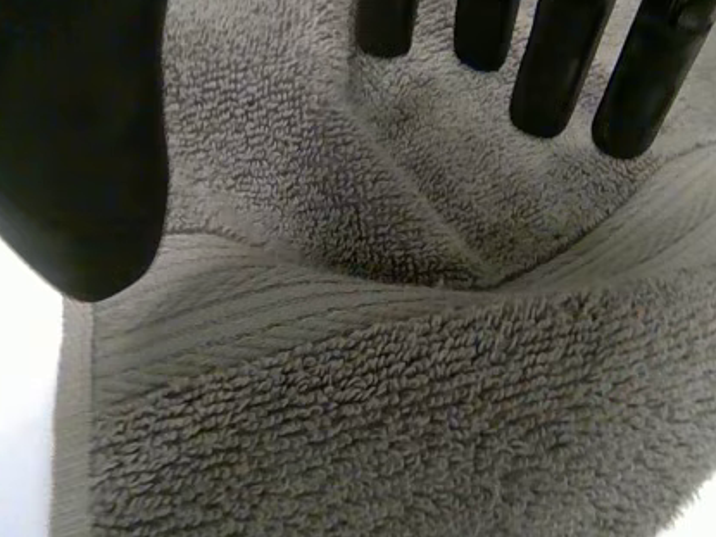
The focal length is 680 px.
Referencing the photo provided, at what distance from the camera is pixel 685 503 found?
0.162 m

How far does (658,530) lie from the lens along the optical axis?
0.522ft

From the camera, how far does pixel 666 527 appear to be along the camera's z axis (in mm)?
160

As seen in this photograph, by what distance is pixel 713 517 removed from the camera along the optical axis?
0.162m
